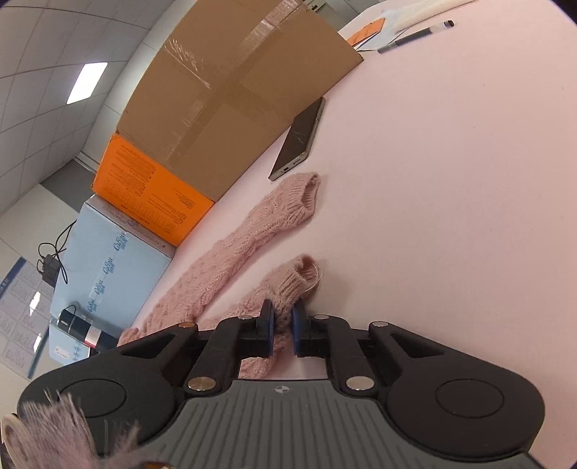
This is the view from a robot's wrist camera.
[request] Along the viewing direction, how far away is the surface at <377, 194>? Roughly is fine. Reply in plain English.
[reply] It's about 7 in away.
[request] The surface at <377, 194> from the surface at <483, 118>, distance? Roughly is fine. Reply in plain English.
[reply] Around 4 in.
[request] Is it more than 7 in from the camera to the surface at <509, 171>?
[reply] no
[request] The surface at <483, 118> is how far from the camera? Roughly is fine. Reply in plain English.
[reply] The depth is 5 in.
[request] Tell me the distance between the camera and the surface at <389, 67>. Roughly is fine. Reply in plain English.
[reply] About 11 in.
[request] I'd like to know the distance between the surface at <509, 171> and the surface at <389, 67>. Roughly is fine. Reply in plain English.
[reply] Roughly 10 in.
